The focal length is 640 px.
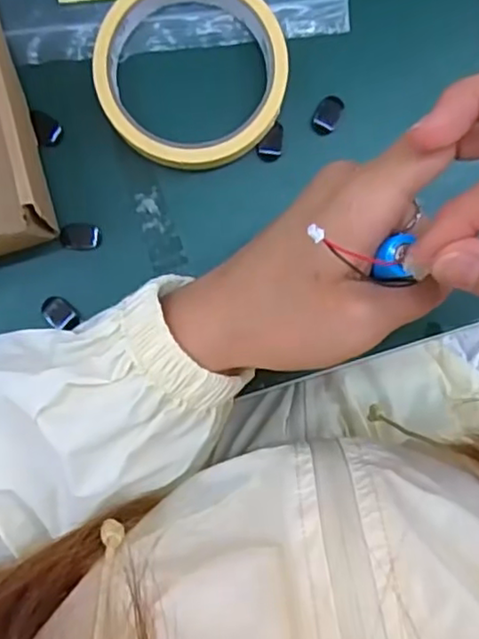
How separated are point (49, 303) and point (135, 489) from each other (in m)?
0.118

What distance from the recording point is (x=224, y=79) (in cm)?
33.7

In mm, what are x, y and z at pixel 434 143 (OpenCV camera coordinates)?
(62, -56, 203)

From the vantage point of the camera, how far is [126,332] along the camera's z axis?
0.246m

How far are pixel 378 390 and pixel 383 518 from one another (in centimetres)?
24.8

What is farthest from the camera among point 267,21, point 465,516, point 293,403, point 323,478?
point 293,403

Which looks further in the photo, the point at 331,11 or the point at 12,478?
the point at 331,11

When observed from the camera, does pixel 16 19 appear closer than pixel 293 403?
Yes

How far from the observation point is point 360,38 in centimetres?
33.3

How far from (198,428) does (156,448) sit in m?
0.021

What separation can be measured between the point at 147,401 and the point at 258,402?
0.760ft

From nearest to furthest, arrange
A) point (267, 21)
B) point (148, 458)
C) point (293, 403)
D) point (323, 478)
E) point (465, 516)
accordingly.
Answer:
point (465, 516) < point (323, 478) < point (148, 458) < point (267, 21) < point (293, 403)

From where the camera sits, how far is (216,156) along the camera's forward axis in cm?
31.6

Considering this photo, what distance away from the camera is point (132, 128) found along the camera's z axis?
31.2cm

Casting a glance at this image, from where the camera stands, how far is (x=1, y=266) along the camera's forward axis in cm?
31.9

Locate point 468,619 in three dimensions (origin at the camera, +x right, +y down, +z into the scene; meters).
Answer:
(0.060, 0.079, 0.168)

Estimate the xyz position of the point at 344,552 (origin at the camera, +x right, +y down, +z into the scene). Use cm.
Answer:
(3.1, 7.0, 19.3)

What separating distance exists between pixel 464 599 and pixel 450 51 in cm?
28.2

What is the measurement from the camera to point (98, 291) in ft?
1.075

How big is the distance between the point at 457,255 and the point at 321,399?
0.261 meters

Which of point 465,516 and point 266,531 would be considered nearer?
point 465,516

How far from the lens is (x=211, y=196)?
1.087 feet

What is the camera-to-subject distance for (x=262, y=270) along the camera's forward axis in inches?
9.03
